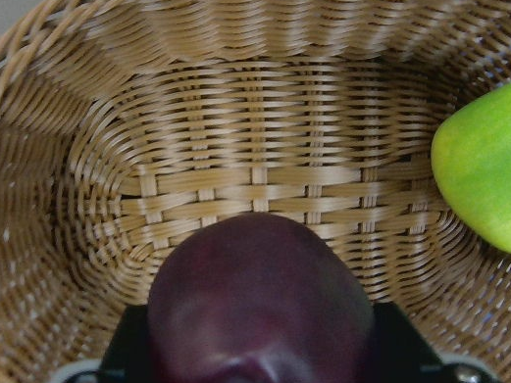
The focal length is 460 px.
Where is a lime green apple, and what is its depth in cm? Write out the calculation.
Location: (484, 150)
Edges: (484, 95), (484, 238)
Size in pixels = 238 - 95 = 143 px
True size ≈ 7.2 cm
Depth = focal length × true size / size in pixels = 460 × 7.2 / 143 = 23.2 cm
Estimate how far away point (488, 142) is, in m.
0.21
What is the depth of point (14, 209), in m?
0.22
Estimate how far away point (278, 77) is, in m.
0.26
